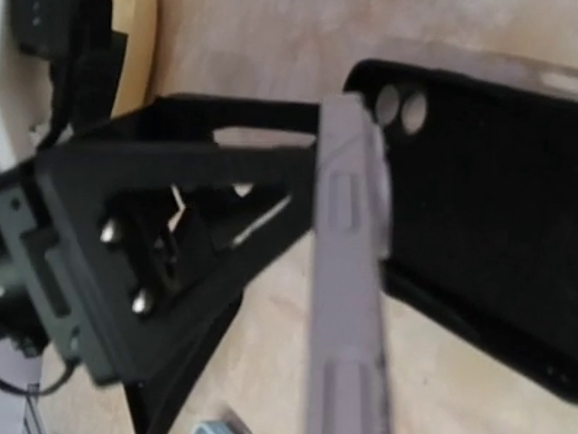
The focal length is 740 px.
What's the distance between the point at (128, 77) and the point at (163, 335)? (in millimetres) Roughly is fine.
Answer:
around 323 millimeters
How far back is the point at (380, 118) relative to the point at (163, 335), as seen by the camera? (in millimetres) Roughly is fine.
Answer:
around 80 millimeters
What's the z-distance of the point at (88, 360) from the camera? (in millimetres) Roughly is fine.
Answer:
around 203 millimeters
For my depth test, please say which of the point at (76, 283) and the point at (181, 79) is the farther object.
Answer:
the point at (181, 79)
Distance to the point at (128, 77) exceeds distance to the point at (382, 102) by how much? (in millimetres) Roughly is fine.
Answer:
around 208 millimeters
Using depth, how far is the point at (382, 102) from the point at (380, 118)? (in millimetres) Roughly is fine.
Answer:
around 6 millimeters
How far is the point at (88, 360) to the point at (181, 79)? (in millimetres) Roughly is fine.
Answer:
around 299 millimeters
